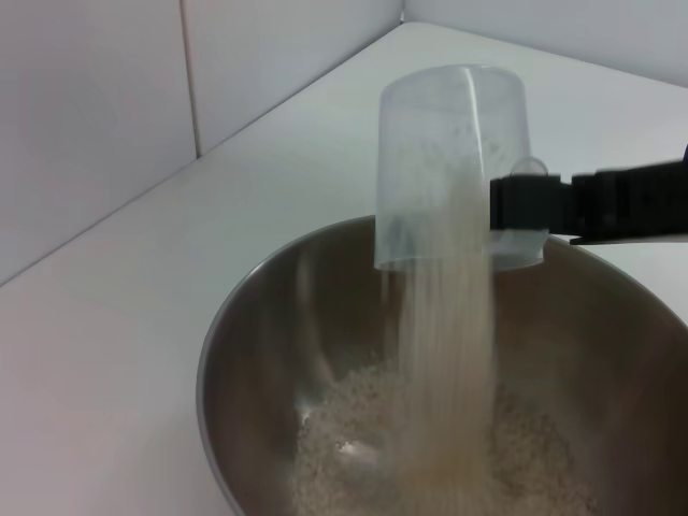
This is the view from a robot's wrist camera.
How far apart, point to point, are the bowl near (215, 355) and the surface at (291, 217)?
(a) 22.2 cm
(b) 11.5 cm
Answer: a
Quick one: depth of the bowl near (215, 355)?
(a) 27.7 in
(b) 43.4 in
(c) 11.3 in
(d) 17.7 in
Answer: c
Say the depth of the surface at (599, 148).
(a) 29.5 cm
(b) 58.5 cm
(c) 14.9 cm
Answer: b
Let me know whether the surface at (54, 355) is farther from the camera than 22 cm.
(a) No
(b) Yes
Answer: b
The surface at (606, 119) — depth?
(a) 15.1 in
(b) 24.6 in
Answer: b
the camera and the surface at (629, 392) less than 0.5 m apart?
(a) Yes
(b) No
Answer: a
